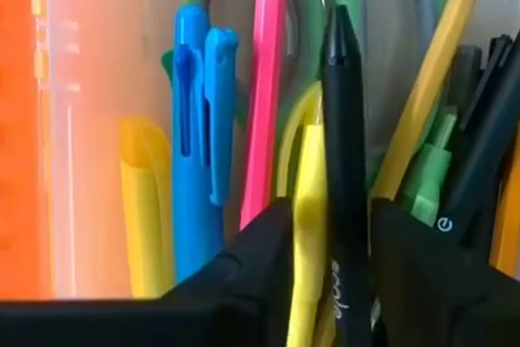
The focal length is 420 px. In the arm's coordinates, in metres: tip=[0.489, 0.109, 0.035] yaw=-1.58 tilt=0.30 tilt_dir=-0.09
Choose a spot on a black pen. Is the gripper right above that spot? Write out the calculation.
Black pen: pixel (343, 144)
Spot straight below the gripper: (339, 220)
Gap right in the picture ≈ 0.000 m
Gap up in the picture ≈ 0.021 m
Picture right, in the arm's axes = (cos(yaw), sin(yaw)) = (cos(-1.58), sin(-1.58)) = (-0.009, -1.000)
Picture up, in the arm's axes = (-sin(yaw), cos(yaw)) = (1.000, -0.009)
Move = gap right × picture right + gap up × picture up = 0.000 × (-0.009, -1.000) + 0.021 × (1.000, -0.009) = (0.021, 0.000) m
Goal = tip + move = (0.489, 0.109) + (0.021, 0.000) = (0.510, 0.109) m
Distance to move = √(0.021² + 0.000²) = 0.021 m
Lined up (within 0.02 m)? 0.021 ≥ 0.02, so no
